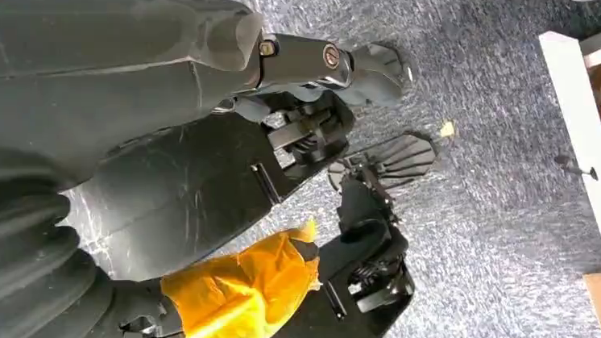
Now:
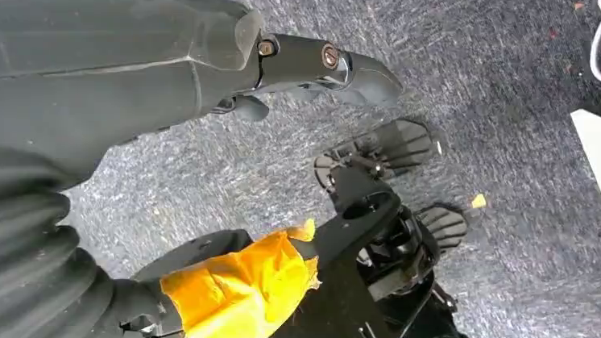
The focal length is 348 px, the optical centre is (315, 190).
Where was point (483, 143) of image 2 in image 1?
[453, 69]
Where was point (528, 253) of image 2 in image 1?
[492, 183]
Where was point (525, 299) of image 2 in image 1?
[488, 228]
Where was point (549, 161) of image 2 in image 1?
[516, 87]
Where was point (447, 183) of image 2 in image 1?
[417, 111]
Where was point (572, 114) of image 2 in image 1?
[540, 37]
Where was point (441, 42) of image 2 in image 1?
out of view
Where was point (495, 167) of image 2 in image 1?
[463, 94]
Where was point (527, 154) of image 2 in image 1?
[495, 80]
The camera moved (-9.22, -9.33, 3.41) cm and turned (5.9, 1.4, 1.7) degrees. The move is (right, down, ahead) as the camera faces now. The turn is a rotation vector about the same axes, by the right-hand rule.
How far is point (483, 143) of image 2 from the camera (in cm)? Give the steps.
In image 1: (453, 69)
Lens distortion: small
Corrected for the turn = (453, 69) rotated by (-5.9, -1.4, -1.7) degrees = (436, 105)
Disparity in x = 436 - 483 = -47 px
Pixels from centre = 436 - 315 = 121 px
Depth = (focal length · move right - pixels from centre · move ahead) / disparity = (348 · (-9.22) - 121 · 3.41) / (-47) = (-3208.56 - 412.61) / (-47) = -3621.17 / (-47) = 77.0 cm
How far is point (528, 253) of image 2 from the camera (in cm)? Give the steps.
In image 1: (492, 183)
Lens distortion: small
Corrected for the turn = (492, 183) rotated by (-5.9, -1.4, -1.7) degrees = (482, 214)
Disparity in x = 482 - 528 = -46 px
Pixels from centre = 482 - 315 = 167 px
Depth = (focal length · move right - pixels from centre · move ahead) / disparity = (348 · (-9.22) - 167 · 3.41) / (-46) = (-3208.56 - 569.47) / (-46) = -3778.03 / (-46) = 82.1 cm
